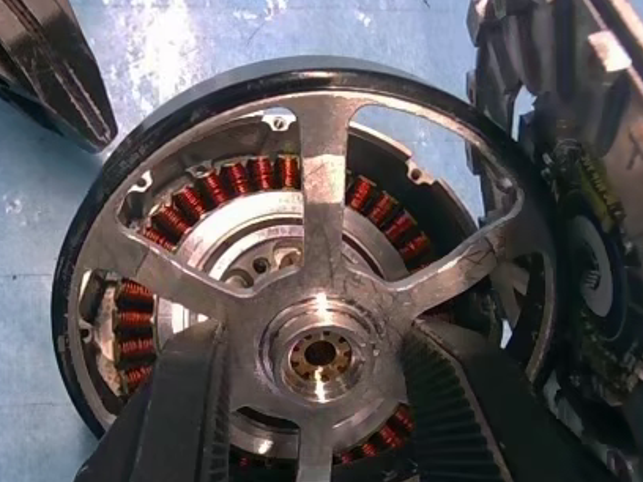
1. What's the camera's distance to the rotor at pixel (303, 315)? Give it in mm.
93 mm
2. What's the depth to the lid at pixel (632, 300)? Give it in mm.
82 mm
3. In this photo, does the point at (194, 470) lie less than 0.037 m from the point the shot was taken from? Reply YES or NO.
NO
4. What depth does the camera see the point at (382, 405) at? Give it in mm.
104 mm
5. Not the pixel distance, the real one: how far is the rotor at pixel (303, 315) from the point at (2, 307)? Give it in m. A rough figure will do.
0.10 m
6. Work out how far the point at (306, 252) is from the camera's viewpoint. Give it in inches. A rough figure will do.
4 in
